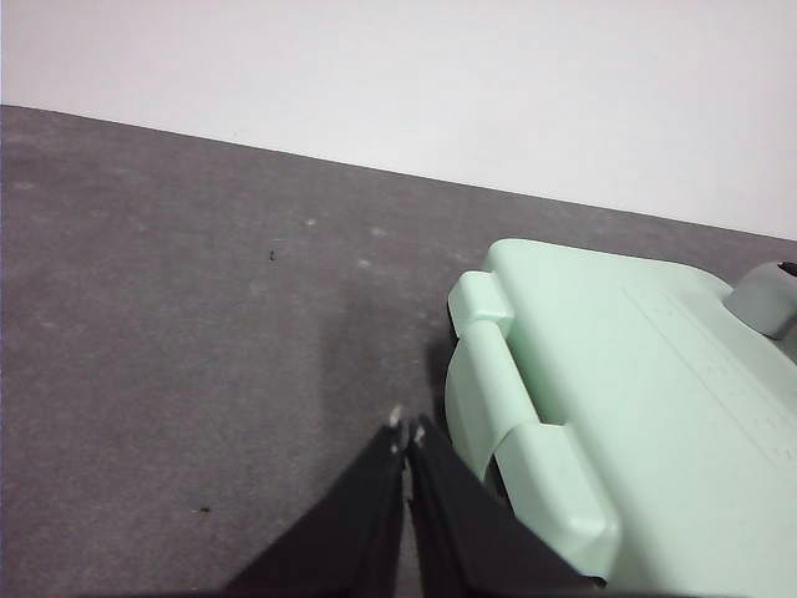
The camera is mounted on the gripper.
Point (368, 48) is 13 centimetres above the table.
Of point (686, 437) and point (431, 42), point (431, 42) is higher.
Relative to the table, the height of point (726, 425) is 9 centimetres.
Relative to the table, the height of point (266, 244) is 0 centimetres.
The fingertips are 13 centimetres off the table.
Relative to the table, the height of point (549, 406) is 8 centimetres.
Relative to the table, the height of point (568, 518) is 8 centimetres.
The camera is 21 centimetres above the table.
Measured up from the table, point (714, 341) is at 9 centimetres.
